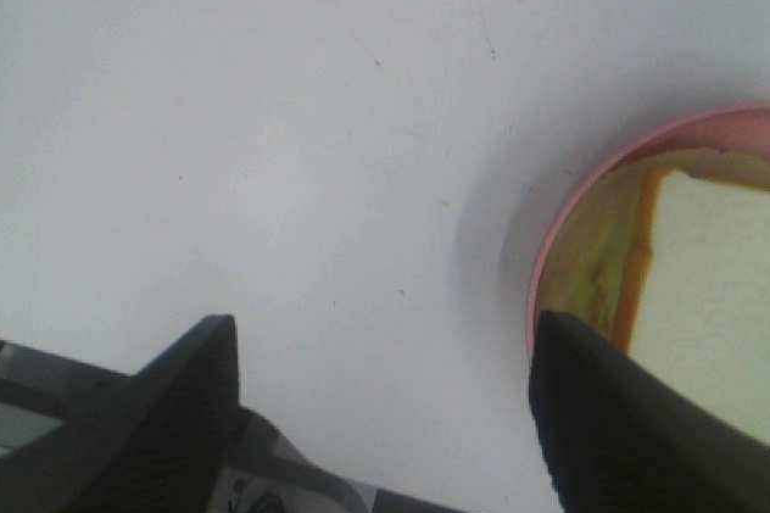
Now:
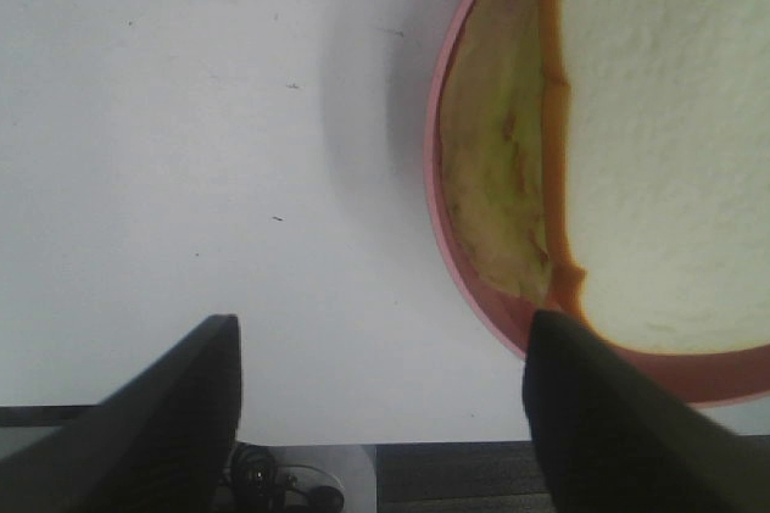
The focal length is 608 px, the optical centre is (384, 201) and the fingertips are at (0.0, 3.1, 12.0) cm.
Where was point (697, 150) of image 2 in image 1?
[733, 321]
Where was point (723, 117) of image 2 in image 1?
[755, 303]
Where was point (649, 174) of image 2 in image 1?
[696, 330]
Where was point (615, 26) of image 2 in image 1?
[691, 223]
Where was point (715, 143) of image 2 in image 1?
[747, 320]
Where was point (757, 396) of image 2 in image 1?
out of view
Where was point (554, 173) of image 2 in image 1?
[627, 310]
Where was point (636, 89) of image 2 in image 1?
[697, 268]
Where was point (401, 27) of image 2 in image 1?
[532, 184]
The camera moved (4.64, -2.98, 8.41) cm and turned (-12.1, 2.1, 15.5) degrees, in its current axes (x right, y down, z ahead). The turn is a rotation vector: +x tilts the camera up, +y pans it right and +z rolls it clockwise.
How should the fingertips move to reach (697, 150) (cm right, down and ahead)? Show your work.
Match in image 1: (733, 321)
Lens distortion: small
Without the rotation = (733, 321) rotated by (12.1, -2.1, -15.5) degrees = (705, 100)
Parallax in y = 100 - 150 = -50 px
Pixels from centre = 100 - 201 = -101 px
Depth = (focal length · move down - pixels from centre · move ahead) / parallax = (608 · (-2.98) - (-101) · 8.41) / (-50) = (-1811.84 - (-849.41)) / (-50) = -962.43 / (-50) = 19.2 cm
Right of the camera = (x - centre x) · depth / focal length = (697 - 384) · 19.2 / 608 = 9.9 cm
Down from the camera = (y - centre y) · depth / focal length = (150 - 201) · 19.2 / 608 = -1.6 cm
From the fingertips = (right, down, depth) - fingertips = (9.9, -1.6, 19.2) - (0.0, 3.1, 12.0) = (9.9, -4.7, 7.2) cm
Between the fingers? no
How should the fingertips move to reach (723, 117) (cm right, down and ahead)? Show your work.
Match in image 1: (755, 303)
Lens distortion: small
Without the rotation = (755, 303) rotated by (12.1, -2.1, -15.5) degrees = (723, 77)
Parallax in y = 77 - 117 = -40 px
Pixels from centre = 77 - 201 = -124 px
Depth = (focal length · move down - pixels from centre · move ahead) / parallax = (608 · (-2.98) - (-124) · 8.41) / (-40) = (-1811.84 - (-1042.84)) / (-40) = -769 / (-40) = 19.2 cm
Right of the camera = (x - centre x) · depth / focal length = (723 - 384) · 19.2 / 608 = 10.7 cm
Down from the camera = (y - centre y) · depth / focal length = (117 - 201) · 19.2 / 608 = -2.7 cm
From the fingertips = (right, down, depth) - fingertips = (10.7, -2.7, 19.2) - (0.0, 3.1, 12.0) = (10.7, -5.8, 7.2) cm
Between the fingers? no
